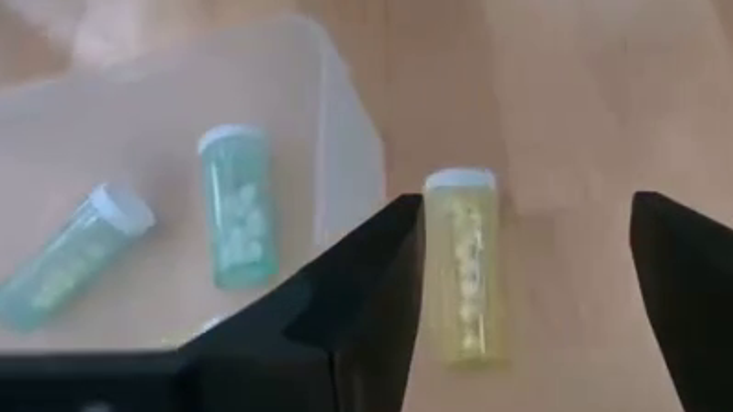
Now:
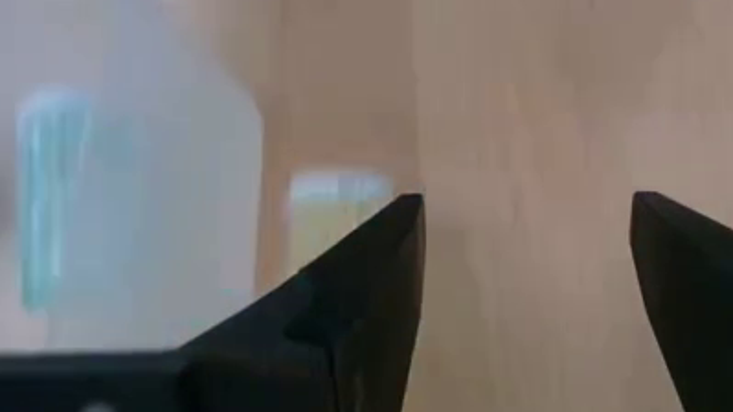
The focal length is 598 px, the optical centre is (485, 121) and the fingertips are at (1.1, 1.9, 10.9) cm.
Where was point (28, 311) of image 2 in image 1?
[220, 289]
